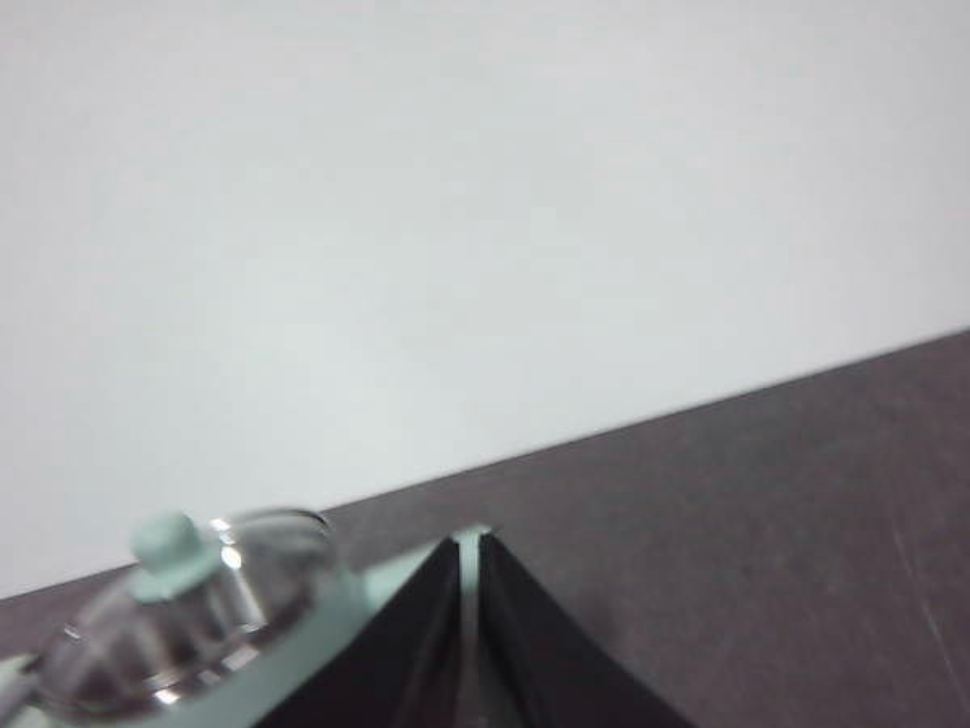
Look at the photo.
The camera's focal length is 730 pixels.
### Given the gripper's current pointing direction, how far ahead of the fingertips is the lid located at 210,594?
roughly 20.7 cm

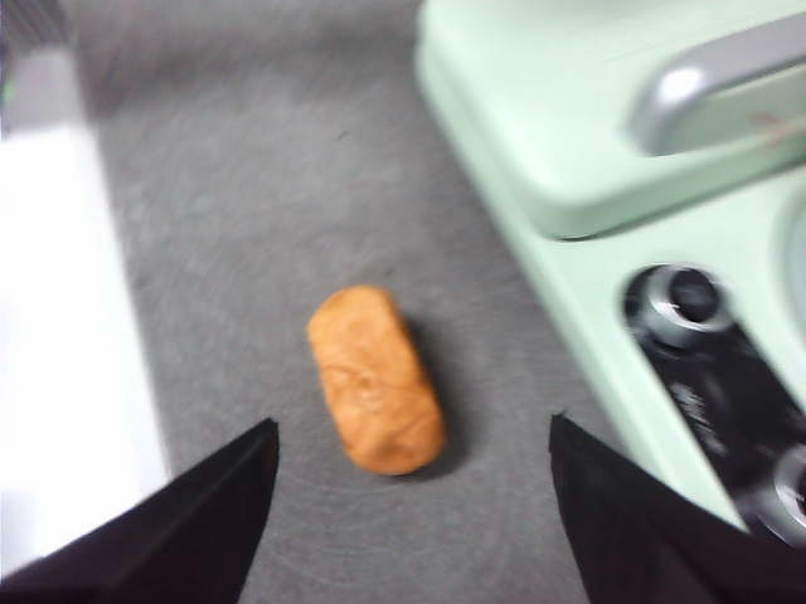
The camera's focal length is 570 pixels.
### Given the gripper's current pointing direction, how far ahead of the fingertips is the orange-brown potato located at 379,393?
roughly 11.7 cm

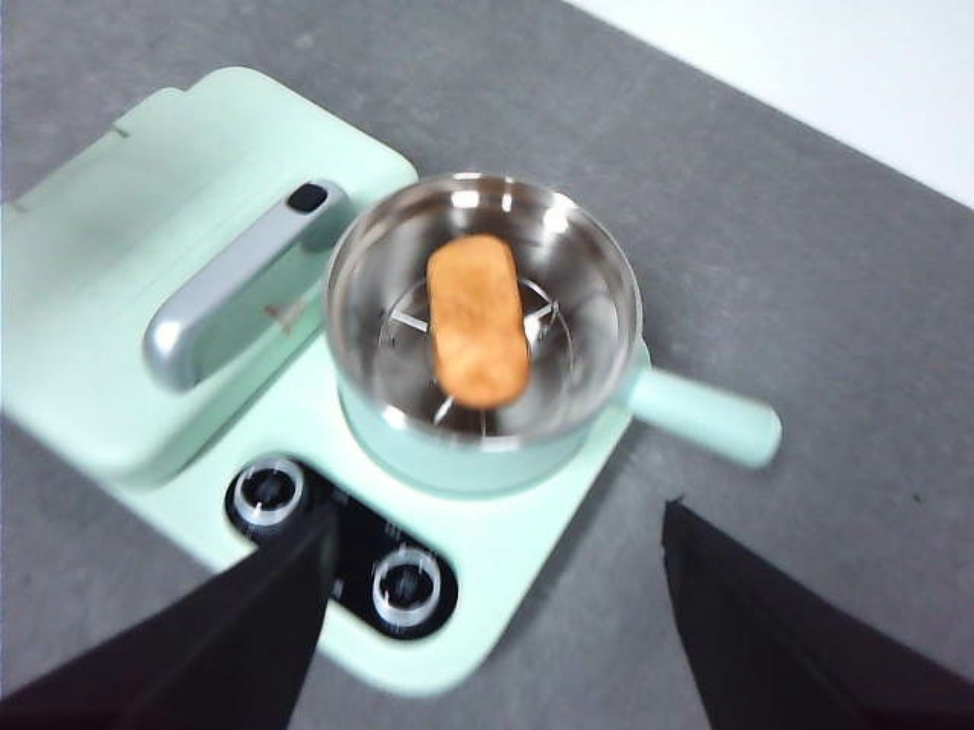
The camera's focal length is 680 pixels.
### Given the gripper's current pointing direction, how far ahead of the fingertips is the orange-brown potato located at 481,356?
roughly 20.2 cm

